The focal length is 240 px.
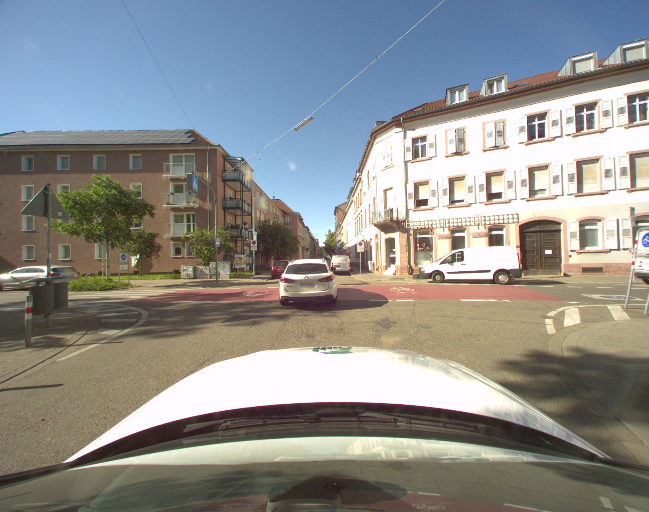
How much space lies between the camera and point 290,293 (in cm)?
677

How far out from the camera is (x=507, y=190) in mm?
16464

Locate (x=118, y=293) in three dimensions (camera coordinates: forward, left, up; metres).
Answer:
(12.18, 10.58, -1.91)

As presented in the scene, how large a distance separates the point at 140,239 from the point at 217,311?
18.8 meters

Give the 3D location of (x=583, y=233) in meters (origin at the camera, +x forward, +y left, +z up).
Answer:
(15.20, -15.95, 1.31)

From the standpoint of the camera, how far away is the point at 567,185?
15251 millimetres

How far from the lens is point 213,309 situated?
7.22 meters

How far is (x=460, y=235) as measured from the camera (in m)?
17.8

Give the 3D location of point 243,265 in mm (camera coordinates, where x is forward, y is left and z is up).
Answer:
(20020, 7057, -853)

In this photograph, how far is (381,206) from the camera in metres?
20.6

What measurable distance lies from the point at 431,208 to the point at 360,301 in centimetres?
1317

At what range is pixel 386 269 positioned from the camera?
20376 millimetres

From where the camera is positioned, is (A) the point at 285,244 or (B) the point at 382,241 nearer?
(B) the point at 382,241

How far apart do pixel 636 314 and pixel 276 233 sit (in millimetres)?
31154

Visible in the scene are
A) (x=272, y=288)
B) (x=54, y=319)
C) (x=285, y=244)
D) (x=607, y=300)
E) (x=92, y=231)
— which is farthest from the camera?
(x=285, y=244)

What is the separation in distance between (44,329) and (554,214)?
2341 cm

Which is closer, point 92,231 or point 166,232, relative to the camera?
point 92,231

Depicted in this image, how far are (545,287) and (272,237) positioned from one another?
1119 inches

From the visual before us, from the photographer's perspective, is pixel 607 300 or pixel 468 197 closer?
pixel 607 300

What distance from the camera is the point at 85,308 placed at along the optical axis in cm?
772

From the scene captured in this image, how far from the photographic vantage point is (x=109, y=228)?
1510cm

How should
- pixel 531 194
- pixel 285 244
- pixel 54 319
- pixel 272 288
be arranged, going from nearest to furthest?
pixel 54 319
pixel 272 288
pixel 531 194
pixel 285 244

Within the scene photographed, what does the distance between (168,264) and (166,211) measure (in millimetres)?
4883
